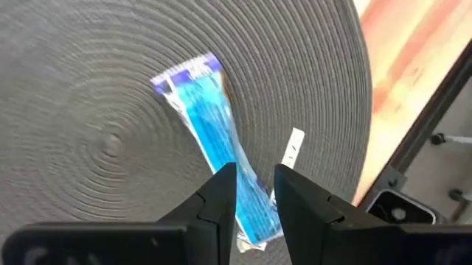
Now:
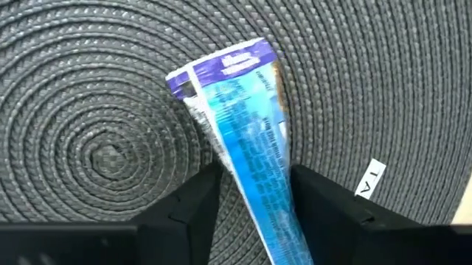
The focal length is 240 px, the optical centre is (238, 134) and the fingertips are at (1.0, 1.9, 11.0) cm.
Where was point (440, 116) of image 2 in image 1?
[337, 96]
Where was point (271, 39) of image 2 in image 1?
[216, 53]
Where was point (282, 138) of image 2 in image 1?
[229, 121]
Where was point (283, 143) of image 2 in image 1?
[230, 124]
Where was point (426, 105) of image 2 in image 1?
[326, 89]
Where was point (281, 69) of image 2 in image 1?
[225, 75]
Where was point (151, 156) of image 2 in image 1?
[141, 139]
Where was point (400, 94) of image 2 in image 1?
[306, 84]
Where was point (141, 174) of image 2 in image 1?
[135, 152]
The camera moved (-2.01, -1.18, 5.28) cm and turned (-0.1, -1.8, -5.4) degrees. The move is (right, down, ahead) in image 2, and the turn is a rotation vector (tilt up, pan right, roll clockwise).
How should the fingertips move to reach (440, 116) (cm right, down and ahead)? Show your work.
In image 1: (337, 96)
Lens distortion: small
With the camera's turn undone = (337, 96) rotated by (0.1, 1.8, 5.4) degrees = (349, 105)
Shift in x = 349 − 440 = -91 px
Pixels from centre = 349 − 238 = 111 px
Depth = (focal length × move right − pixels from centre × move ahead) / shift = (240 × (-2.01) − 111 × 5.28) / (-91) = (-482.4 − 586.08) / (-91) = -1068.48 / (-91) = 11.7 cm
Right of the camera ≈ 10.0 cm
Down from the camera ≈ -0.9 cm
Offset = (right, down, depth) − fingertips = (10.0, -0.9, 11.7) − (1.0, 1.9, 11.0) = (9.0, -2.8, 0.7) cm
Would the fingertips close on that exact spot? no
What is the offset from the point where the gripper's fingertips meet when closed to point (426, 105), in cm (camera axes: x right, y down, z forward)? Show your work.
In image 1: (326, 89)
Lens distortion: small
With the camera's turn undone = (326, 89) rotated by (0.1, 1.8, 5.4) degrees = (339, 97)
Shift in x = 339 − 426 = -87 px
Pixels from centre = 339 − 238 = 101 px
Depth = (focal length × move right − pixels from centre × move ahead) / shift = (240 × (-2.01) − 101 × 5.28) / (-87) = (-482.4 − 533.28) / (-87) = -1015.68 / (-87) = 11.7 cm
Right of the camera = (x − centre x) × depth / focal length = (426 − 238) × 11.7 / 240 = 9.2 cm
Down from the camera = (y − centre y) × depth / focal length = (105 − 134) × 11.7 / 240 = -1.4 cm
Offset = (right, down, depth) − fingertips = (9.2, -1.4, 11.7) − (1.0, 1.9, 11.0) = (8.2, -3.3, 0.7) cm
Would the fingertips close on that exact spot? no
